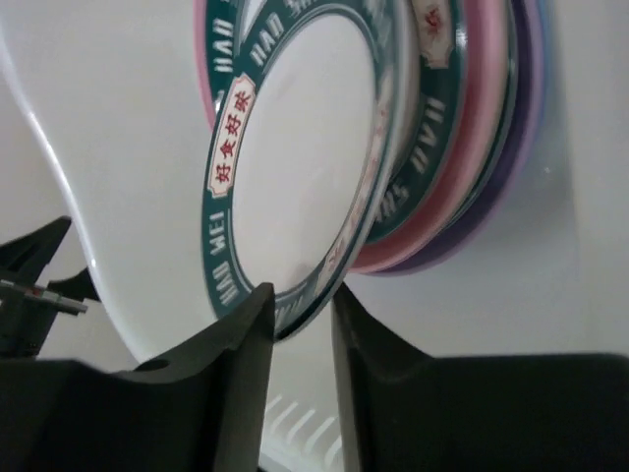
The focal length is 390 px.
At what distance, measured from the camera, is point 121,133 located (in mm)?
310

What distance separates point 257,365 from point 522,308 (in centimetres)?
18.0

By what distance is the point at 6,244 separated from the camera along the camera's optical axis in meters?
0.41

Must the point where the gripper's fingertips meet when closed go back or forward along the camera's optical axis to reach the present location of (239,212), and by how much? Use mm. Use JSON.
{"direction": "forward", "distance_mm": 37}

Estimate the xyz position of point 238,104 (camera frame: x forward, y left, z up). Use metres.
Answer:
(0.198, 0.040, 0.069)

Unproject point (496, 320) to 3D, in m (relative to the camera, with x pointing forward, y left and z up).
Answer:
(0.237, -0.111, -0.050)

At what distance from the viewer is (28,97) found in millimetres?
273

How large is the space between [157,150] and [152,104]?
1.47 inches

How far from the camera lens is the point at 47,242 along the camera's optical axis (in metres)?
0.41

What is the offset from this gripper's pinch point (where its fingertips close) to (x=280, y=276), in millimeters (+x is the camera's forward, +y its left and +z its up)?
(4, 9, 4)

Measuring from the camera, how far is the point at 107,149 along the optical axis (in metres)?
0.31

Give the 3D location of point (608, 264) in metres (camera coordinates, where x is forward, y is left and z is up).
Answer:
(0.184, -0.141, -0.012)

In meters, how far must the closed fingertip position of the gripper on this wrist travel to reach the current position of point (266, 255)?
0.03

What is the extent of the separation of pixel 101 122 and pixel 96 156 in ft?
0.09

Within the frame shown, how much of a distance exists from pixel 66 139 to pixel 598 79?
0.33 meters

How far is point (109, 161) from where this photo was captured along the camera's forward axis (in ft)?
1.01

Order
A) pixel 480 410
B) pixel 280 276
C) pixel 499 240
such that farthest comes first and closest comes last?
pixel 499 240 > pixel 280 276 > pixel 480 410

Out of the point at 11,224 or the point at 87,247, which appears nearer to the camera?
the point at 87,247

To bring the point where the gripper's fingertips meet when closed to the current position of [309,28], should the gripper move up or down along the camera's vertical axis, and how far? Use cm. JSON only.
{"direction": "up", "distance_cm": 10.3}

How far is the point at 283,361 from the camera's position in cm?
23.2

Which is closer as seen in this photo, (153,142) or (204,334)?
(204,334)

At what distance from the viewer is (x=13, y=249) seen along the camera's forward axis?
0.41 meters

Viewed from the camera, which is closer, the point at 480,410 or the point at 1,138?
the point at 480,410

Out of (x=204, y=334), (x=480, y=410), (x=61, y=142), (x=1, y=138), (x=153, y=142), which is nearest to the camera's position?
(x=480, y=410)

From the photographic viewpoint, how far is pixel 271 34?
17.9 cm

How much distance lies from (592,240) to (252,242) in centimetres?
16.2
